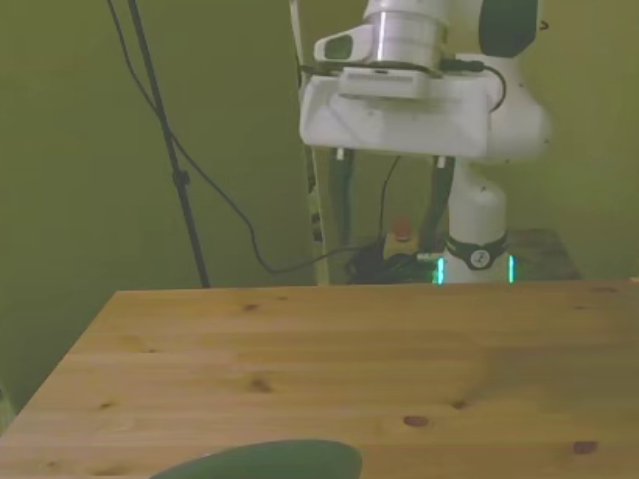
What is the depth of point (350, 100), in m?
0.621
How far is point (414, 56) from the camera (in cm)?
57.9
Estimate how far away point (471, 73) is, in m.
0.599
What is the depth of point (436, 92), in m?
0.598
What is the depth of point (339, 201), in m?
0.642
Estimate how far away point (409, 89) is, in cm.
60.2
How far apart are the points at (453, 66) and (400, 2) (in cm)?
7.7
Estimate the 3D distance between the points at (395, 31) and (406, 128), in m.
0.087
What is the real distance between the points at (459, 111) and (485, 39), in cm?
12.4
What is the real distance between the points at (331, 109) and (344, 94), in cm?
2.0
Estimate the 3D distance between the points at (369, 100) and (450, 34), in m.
0.132
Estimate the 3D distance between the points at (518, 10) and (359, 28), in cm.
17.2
